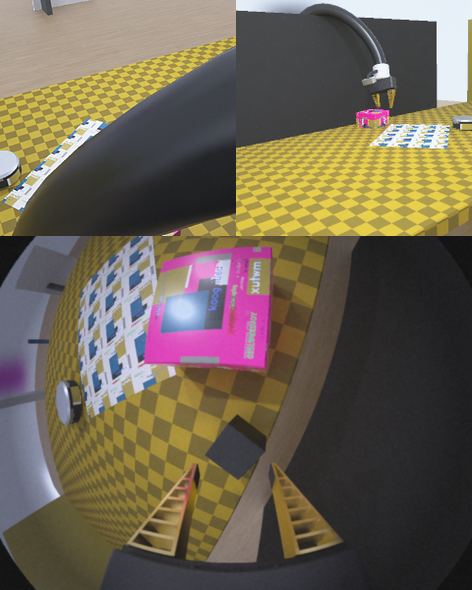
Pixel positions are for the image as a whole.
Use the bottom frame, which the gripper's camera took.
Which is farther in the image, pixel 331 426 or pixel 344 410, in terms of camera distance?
pixel 331 426

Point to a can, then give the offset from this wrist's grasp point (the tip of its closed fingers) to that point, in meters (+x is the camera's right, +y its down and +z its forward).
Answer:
(68, 402), offset (-0.284, -0.062, 0.060)

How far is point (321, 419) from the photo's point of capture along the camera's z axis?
60.7cm

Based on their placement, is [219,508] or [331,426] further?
[331,426]

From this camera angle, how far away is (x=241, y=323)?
0.089 m

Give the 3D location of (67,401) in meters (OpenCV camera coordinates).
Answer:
(-0.287, -0.021, 0.179)

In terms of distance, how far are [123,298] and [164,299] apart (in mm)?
147

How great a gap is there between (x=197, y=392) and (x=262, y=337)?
0.302 feet

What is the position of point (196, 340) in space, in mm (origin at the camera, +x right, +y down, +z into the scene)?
(-25, -45, 96)

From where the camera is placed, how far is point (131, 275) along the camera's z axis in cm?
14.9

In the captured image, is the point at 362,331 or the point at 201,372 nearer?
the point at 201,372

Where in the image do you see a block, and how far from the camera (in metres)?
(238, 447), 0.124 metres

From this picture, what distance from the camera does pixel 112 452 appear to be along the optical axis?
21.1 cm

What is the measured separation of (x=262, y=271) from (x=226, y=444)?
12.7 cm

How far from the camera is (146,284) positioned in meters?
0.148

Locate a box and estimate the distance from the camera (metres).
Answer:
(213, 310), 0.090 metres

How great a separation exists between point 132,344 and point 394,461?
0.422 m

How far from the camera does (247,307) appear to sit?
86 mm

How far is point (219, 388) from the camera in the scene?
0.506 feet

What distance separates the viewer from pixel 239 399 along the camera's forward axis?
152mm
